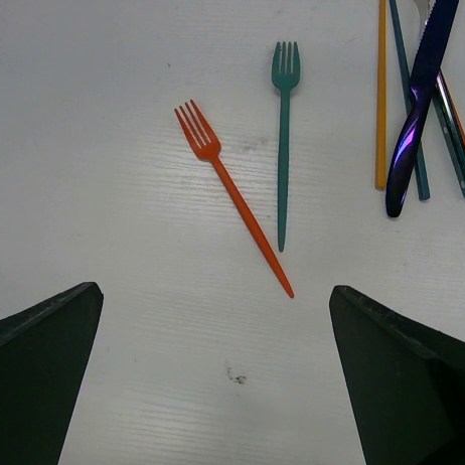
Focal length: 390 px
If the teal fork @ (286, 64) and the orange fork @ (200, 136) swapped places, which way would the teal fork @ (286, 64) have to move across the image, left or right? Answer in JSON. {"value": "left"}
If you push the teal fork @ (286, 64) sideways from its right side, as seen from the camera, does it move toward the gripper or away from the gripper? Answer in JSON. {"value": "toward the gripper"}
